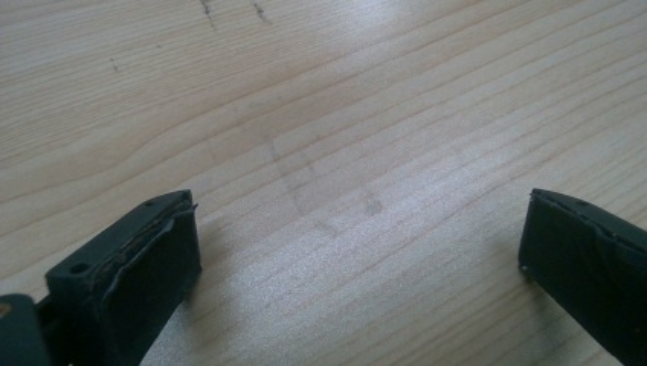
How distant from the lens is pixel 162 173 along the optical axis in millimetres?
110

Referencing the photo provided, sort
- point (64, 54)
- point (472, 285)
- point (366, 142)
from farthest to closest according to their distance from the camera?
point (64, 54), point (366, 142), point (472, 285)

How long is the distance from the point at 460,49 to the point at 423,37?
16 mm

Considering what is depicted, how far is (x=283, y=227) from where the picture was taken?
0.10 metres

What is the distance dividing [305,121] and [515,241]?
78 mm

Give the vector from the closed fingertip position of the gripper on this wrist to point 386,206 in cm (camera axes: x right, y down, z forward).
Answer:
(1.0, 0.0, -0.9)

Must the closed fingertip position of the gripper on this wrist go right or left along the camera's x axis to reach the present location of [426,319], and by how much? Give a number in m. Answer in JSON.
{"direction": "right", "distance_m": 0.018}

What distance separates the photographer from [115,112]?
0.399ft

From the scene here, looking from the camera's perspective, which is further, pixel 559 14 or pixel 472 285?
pixel 559 14

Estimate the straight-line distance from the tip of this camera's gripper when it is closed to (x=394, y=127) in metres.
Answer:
0.03

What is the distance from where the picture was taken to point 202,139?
0.380 feet

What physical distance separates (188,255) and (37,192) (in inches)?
2.68

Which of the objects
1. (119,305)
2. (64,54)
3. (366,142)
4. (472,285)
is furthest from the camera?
(64,54)

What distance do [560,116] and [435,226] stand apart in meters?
0.07

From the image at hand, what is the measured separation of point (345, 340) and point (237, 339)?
0.03 metres

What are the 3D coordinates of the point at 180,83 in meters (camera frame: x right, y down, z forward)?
(-0.055, -0.039, 0.127)

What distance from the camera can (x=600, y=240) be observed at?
0.197 feet

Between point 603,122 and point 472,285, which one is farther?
point 603,122

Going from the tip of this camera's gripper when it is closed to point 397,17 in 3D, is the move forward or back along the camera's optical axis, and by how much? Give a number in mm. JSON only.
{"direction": "forward", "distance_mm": 29}

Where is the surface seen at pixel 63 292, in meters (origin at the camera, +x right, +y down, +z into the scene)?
(-0.042, 0.018, 0.053)

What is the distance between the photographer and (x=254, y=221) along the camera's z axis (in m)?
0.10

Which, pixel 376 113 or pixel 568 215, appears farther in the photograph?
pixel 376 113

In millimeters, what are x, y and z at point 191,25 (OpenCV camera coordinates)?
(-57, -68, 142)

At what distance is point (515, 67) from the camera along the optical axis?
0.425 feet

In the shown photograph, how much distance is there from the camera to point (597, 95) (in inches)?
4.85

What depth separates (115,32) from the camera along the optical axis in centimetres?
14.0

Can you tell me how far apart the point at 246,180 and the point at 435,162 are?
0.208 feet
